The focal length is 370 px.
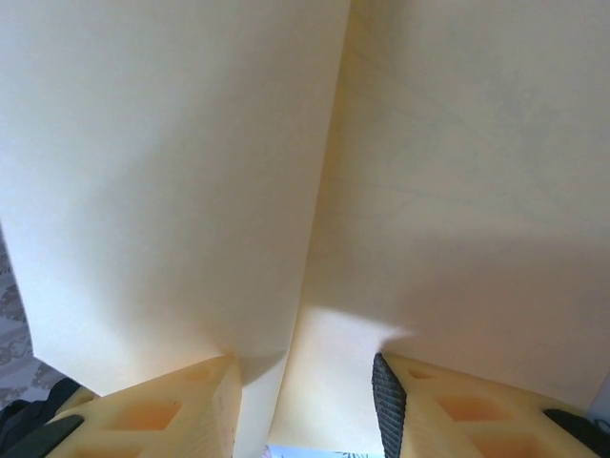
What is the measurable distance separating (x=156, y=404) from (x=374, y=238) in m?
0.054

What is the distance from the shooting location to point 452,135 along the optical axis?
0.062 metres

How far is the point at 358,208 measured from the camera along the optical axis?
82 mm

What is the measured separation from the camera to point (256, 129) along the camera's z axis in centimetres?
7.0

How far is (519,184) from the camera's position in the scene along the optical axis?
58 mm

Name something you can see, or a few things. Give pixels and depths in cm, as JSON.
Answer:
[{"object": "paper", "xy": [192, 143], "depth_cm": 7.3}]

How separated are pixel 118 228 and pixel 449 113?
7.5 cm

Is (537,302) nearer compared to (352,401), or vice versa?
(537,302)

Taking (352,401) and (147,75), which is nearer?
(147,75)

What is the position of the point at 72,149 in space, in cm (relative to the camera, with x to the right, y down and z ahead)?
(-5.2, -1.8, 8.2)

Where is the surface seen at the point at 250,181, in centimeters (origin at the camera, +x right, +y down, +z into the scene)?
(-1.1, -0.9, 7.4)

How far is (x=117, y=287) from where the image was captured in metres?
0.095

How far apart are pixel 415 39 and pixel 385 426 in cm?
8.1

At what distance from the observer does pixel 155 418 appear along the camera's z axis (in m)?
0.070

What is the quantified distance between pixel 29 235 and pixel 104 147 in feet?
0.125

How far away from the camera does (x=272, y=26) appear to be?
0.063 metres

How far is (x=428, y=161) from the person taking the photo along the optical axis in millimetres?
67

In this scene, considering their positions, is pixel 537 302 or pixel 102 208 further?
pixel 102 208
